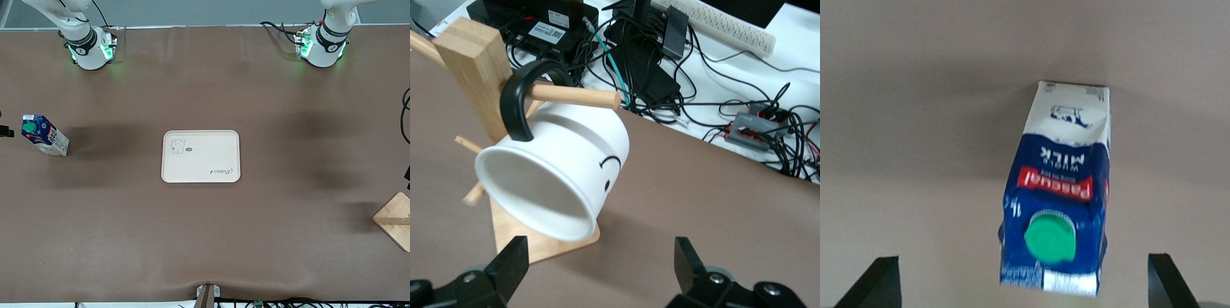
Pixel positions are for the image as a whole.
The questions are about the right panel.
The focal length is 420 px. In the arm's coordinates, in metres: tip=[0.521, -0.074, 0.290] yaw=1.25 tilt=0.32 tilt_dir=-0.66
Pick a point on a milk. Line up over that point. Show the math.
Milk: at (1059, 188)
Spot straight below the gripper: (1070, 49)
Gap right in the image ≈ 0.003 m
Gap up in the image ≈ -0.053 m
Image right, in the arm's axes = (cos(yaw), sin(yaw)) = (cos(1.25), sin(1.25)) = (0.315, 0.949)
Image up, in the arm's axes = (-sin(yaw), cos(yaw)) = (-0.949, 0.315)
Move = gap right × image right + gap up × image up = 0.003 × (0.315, 0.949) + (-0.053) × (-0.949, 0.315) = (0.051, -0.014) m
Target = tip + move = (0.521, -0.074) + (0.051, -0.014) = (0.572, -0.088) m
Length of the move = √(0.051² + (-0.014)²) = 0.053 m
Lined up to begin with (within 0.02 m)? 0.053 ≥ 0.02, so no
